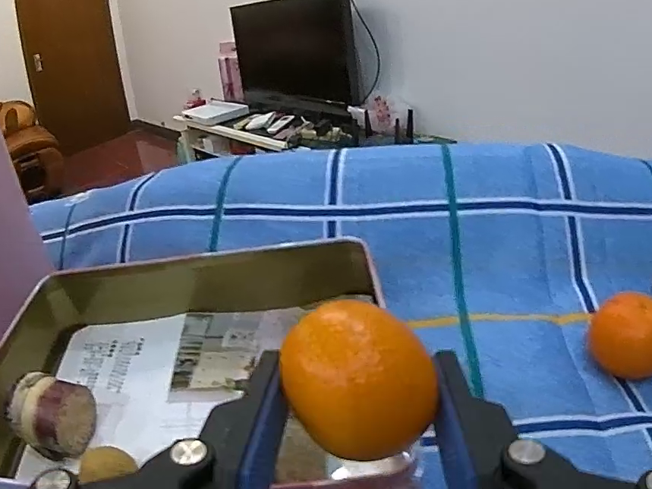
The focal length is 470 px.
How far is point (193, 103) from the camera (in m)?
2.311
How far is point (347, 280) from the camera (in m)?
0.271
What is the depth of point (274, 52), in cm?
186.7
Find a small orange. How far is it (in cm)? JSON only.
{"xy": [360, 384], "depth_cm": 9.5}
